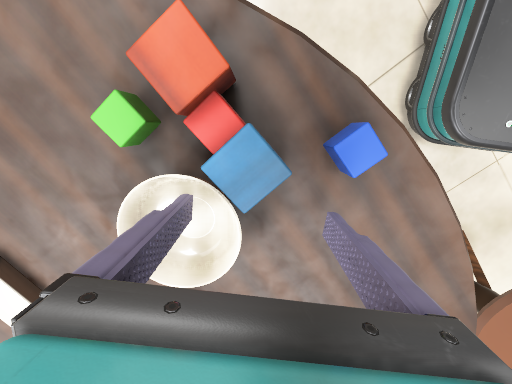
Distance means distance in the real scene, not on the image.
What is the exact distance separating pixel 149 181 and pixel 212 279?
0.099 meters

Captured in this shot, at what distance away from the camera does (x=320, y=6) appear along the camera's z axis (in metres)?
0.836

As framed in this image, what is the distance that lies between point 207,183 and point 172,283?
100 mm

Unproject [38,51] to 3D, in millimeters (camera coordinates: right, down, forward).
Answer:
(-185, -120, 194)

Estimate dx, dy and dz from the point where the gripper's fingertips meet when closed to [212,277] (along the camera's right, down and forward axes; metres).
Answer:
(-0.042, 0.055, -0.004)

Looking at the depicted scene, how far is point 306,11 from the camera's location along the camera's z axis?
2.759 ft

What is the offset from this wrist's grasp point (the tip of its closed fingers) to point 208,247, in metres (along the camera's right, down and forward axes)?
(-0.051, 0.035, 0.023)

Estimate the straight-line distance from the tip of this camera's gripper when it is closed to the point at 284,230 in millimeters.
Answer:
45

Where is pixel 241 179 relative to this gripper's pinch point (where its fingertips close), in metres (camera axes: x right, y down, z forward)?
(-0.014, -0.031, -0.035)

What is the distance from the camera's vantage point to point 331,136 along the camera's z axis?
211 millimetres

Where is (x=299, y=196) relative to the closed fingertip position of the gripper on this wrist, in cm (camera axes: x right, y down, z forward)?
(4.1, -1.7, 2.0)

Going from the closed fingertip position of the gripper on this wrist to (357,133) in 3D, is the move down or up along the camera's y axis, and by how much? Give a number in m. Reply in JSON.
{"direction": "up", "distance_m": 0.067}

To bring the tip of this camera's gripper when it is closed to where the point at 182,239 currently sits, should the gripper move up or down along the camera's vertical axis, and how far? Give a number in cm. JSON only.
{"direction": "down", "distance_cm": 2.7}

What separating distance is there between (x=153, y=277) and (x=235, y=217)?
9.4 cm

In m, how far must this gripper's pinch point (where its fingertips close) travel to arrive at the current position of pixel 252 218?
0.028

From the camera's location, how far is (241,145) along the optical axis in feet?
0.541

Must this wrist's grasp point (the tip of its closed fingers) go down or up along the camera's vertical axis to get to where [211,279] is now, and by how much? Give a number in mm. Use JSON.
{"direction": "down", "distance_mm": 56}

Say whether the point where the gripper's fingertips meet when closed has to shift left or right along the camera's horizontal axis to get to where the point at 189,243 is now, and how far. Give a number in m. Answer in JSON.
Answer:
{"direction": "left", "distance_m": 0.071}

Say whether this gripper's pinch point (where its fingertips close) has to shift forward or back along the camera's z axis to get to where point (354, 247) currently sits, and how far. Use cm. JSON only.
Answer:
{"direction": "back", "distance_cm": 6.1}

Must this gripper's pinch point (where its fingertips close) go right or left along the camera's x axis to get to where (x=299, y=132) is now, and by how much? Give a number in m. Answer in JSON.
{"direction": "right", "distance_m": 0.037}
